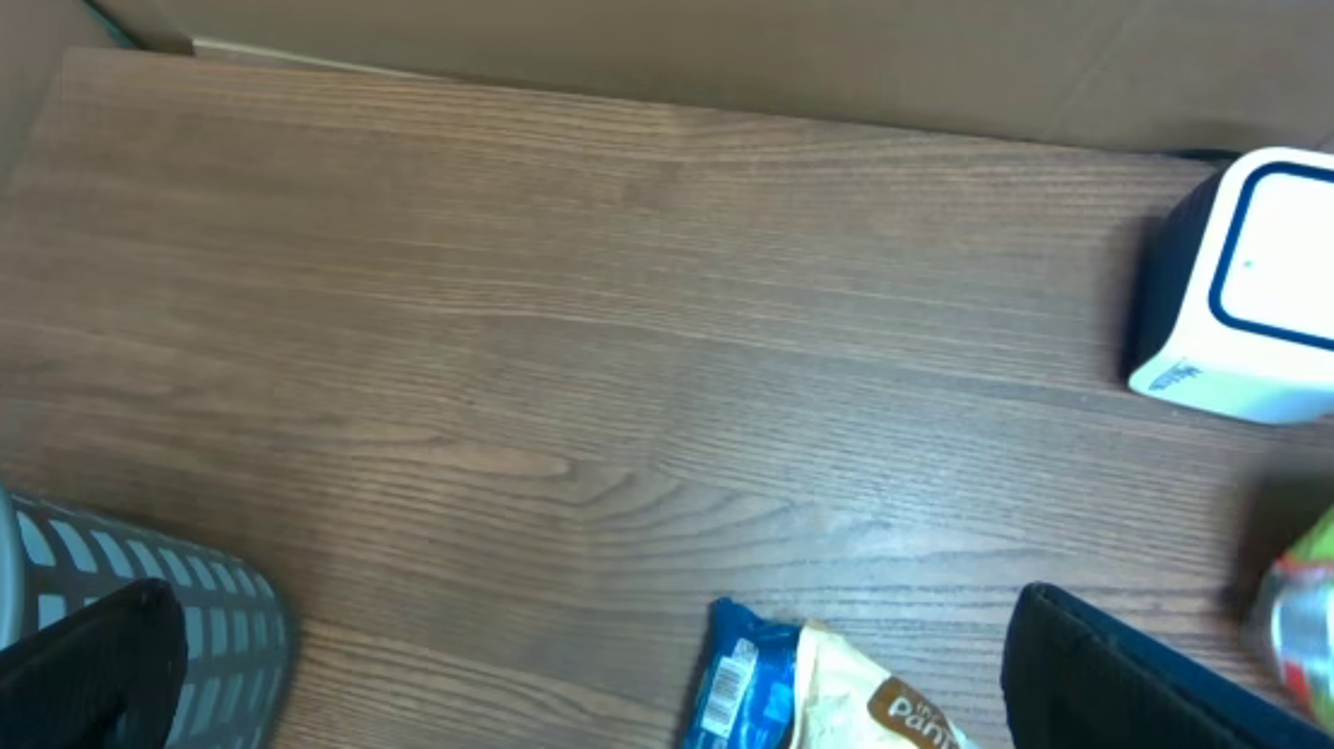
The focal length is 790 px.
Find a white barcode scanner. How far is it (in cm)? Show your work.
Pixel: (1243, 314)
Opposite edges: (1241, 157), (1241, 417)
Apparent size = 417 - 157 = 260 px
True size ≈ 14.0 cm
Depth = focal length · true size / apparent size = 790 · 14.0 / 260 = 42.5 cm
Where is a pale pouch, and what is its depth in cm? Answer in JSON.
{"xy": [875, 733], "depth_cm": 38.5}
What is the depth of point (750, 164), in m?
0.525
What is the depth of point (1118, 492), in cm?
43.4
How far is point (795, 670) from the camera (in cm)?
40.5
